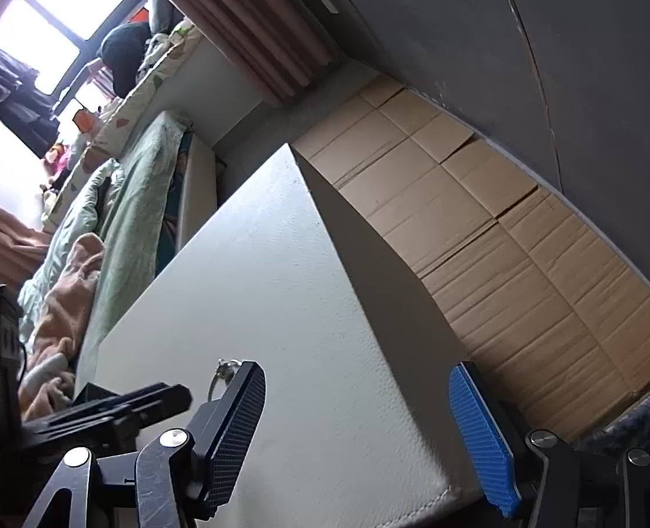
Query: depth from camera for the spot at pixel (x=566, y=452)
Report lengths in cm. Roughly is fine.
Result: 6 centimeters.
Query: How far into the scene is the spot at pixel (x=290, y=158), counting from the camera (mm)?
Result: 349 millimeters.
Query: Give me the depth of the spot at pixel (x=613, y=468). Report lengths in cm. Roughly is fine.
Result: 5 centimeters.
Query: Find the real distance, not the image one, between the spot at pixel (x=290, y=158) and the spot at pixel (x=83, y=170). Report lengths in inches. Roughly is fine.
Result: 74 inches.
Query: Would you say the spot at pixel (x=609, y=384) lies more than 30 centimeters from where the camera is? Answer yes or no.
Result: Yes.
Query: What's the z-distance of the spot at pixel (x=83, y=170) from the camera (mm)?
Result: 1615 millimeters.
